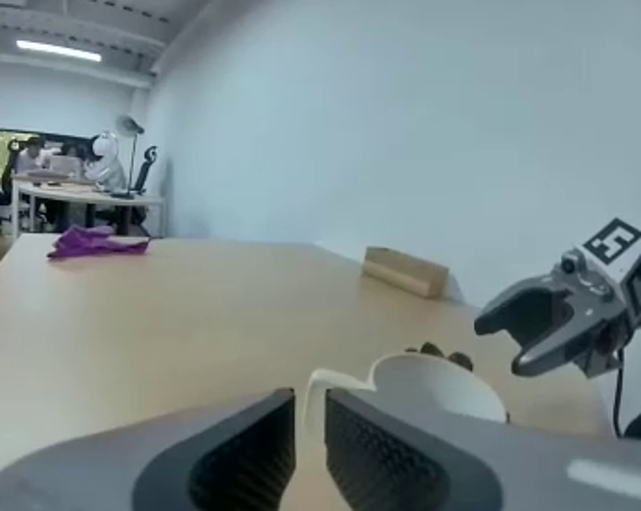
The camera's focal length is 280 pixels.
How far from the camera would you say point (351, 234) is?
Roughly 100.4 centimeters

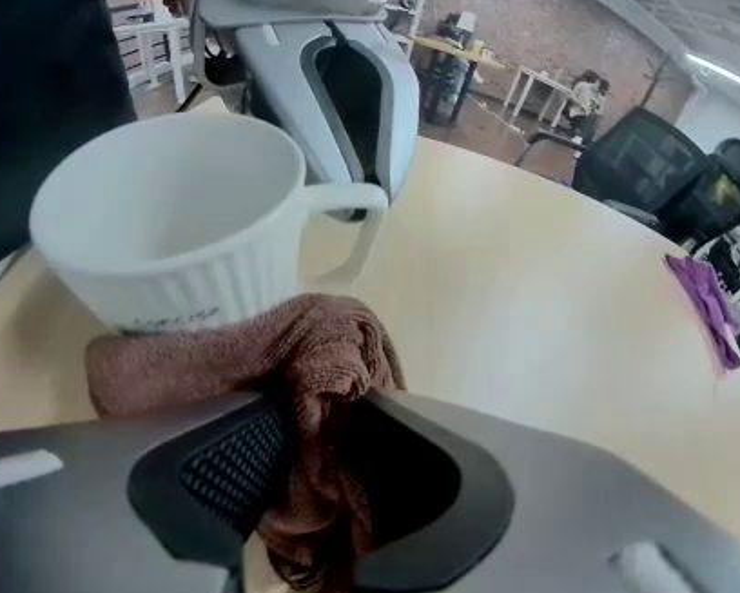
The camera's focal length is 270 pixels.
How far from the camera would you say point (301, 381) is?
Roughly 9.6 centimeters

